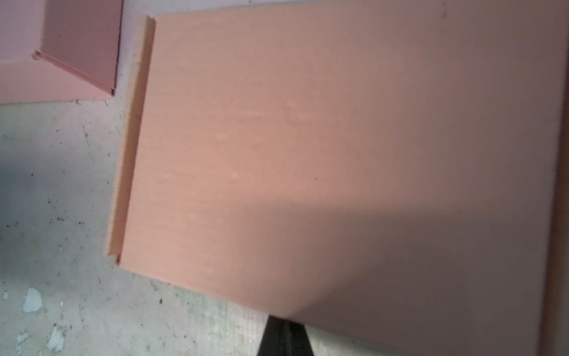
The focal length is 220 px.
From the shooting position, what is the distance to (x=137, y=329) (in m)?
0.140

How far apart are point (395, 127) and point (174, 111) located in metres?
0.086

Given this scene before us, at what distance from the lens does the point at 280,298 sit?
0.075 metres

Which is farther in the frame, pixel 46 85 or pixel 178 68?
pixel 46 85

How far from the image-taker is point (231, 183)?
0.085 meters

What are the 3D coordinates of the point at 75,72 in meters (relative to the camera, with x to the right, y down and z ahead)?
(-0.123, -0.058, 0.133)

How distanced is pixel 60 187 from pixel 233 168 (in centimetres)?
16.8

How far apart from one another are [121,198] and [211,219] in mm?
44

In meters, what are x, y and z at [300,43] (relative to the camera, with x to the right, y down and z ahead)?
(0.006, -0.046, 0.084)

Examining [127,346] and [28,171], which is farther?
[28,171]

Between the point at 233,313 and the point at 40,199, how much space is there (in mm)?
175

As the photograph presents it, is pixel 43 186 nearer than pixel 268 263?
No

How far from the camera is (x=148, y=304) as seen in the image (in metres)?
0.139

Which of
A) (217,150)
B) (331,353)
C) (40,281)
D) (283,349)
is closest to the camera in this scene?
(283,349)

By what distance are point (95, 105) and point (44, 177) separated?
0.228 feet

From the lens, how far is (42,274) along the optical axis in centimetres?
16.5

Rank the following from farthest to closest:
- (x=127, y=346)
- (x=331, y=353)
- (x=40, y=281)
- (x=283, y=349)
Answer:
1. (x=40, y=281)
2. (x=127, y=346)
3. (x=331, y=353)
4. (x=283, y=349)

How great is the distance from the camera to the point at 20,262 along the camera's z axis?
17.2cm

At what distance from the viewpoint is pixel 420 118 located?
2.94 inches

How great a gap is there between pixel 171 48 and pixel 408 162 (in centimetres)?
10.4

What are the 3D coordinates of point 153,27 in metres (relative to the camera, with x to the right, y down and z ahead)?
(-0.059, -0.062, 0.102)

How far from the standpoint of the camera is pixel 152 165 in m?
0.096

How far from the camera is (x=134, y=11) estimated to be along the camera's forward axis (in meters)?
0.158
